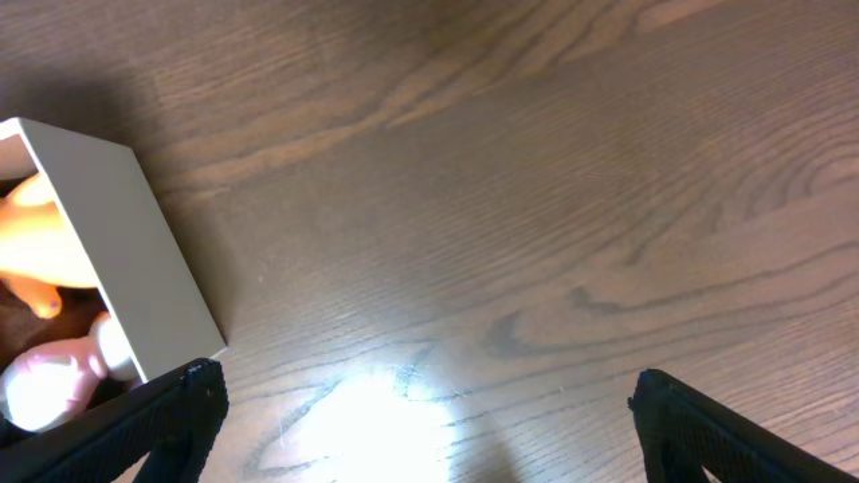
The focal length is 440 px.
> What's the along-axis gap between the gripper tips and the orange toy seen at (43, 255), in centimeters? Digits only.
18.9
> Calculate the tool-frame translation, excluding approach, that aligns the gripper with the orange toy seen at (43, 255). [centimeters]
left by 26.1 and down by 6.1
